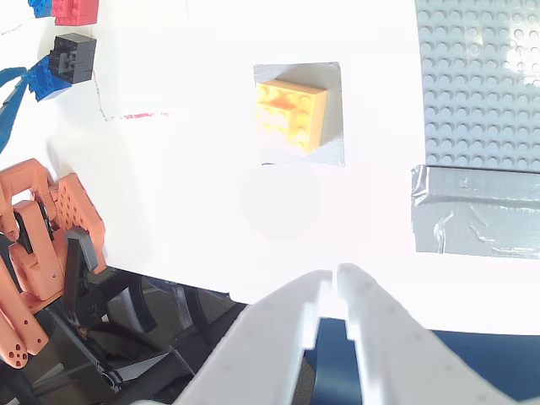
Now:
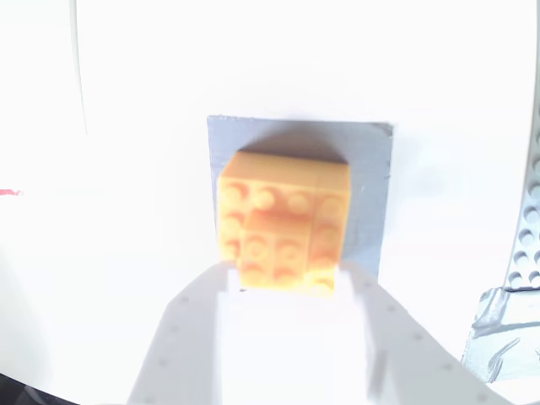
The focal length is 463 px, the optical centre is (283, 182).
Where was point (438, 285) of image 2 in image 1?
[381, 160]
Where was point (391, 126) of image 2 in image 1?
[338, 63]
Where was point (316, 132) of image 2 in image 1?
[303, 69]
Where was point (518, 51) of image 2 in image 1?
[402, 14]
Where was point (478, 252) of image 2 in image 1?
[402, 137]
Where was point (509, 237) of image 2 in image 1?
[419, 127]
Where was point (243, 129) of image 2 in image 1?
[270, 70]
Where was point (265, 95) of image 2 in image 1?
[279, 53]
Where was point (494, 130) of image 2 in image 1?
[395, 60]
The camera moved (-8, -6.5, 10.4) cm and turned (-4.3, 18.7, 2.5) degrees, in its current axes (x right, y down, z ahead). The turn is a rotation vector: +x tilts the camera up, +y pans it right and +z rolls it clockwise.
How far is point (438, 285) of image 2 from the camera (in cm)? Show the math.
Same point in image 1: (381, 160)
Lens distortion: too large to triangulate
Depth ≈ 14.1 cm
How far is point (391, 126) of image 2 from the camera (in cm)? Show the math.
Same point in image 1: (338, 63)
Lens distortion: small
Without the rotation = (338, 63) rotated by (4.3, -18.7, -2.5) degrees = (178, 24)
Shift in x = 178 − 391 = -213 px
Pixels from centre = 178 − 283 = -105 px
Depth = (focal length × move right − pixels from centre × move ahead) / shift = (463 × (-8) − (-105) × 10.4) / (-213) = (-3704 − (-1092)) / (-213) = -2612 / (-213) = 12.3 cm
